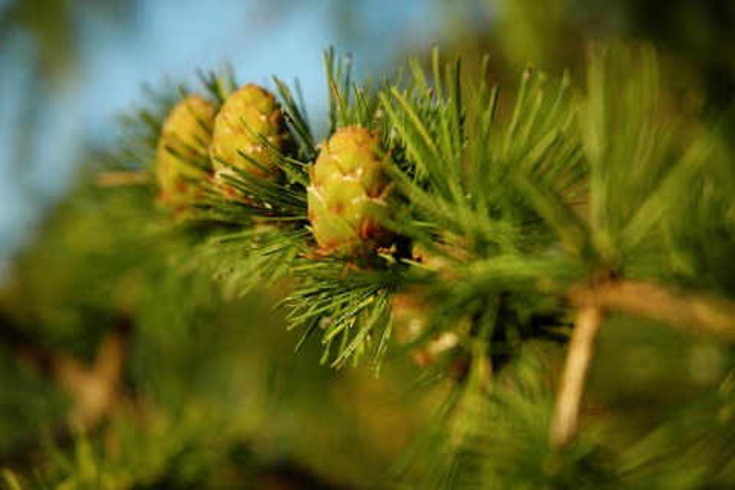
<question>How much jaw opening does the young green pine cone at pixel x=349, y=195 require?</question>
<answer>17 mm</answer>
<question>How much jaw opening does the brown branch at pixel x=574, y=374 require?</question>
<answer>5 mm</answer>
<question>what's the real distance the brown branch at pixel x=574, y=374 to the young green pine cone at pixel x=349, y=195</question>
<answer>61 mm</answer>
